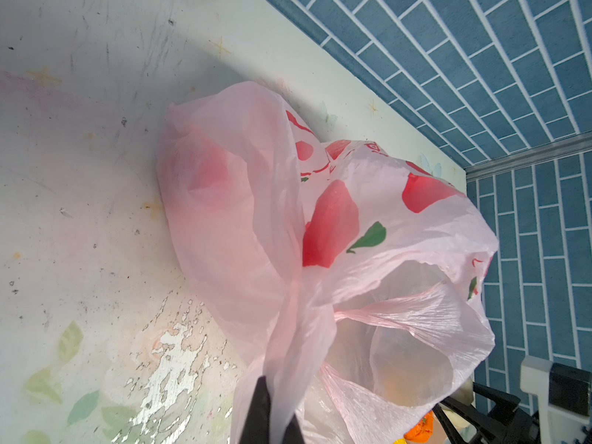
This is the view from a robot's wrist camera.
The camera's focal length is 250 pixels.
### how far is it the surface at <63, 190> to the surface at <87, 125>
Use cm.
Just about 6.4 centimetres.

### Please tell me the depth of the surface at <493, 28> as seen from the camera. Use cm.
The surface at <493, 28> sits about 46.6 centimetres away.

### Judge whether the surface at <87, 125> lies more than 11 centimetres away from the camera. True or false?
True.

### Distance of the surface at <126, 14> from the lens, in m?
The surface at <126, 14> sits about 0.266 metres away.

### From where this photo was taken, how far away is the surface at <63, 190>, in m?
About 0.205 metres from the camera.

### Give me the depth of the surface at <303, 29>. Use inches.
Estimated at 18.5 inches.

